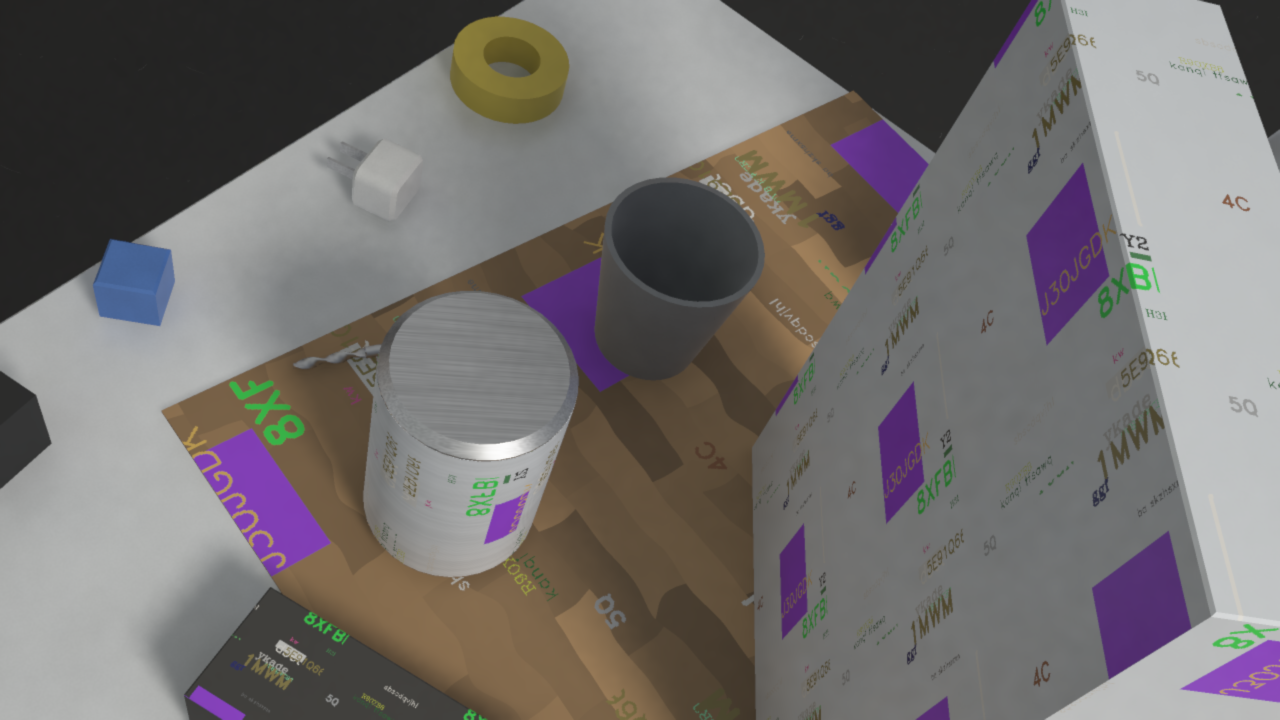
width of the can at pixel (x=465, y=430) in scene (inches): 2.8
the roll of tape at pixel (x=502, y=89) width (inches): 2.5
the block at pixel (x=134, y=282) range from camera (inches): 20.7
